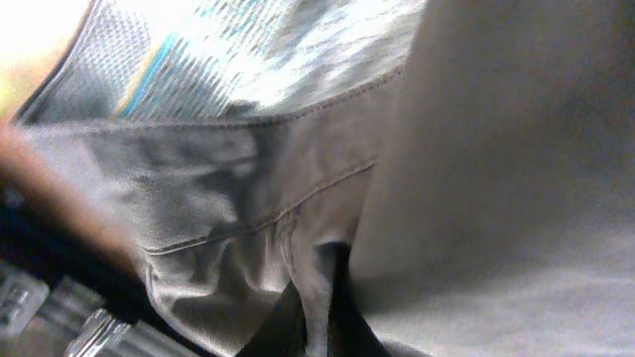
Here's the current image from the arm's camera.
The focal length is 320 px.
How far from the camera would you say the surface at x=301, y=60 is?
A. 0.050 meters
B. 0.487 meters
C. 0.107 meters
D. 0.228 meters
C
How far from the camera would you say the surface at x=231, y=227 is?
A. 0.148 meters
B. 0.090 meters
A
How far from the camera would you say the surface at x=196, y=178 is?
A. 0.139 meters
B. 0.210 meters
A
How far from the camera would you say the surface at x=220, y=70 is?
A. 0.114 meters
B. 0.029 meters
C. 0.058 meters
A
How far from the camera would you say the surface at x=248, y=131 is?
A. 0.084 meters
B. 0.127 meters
B
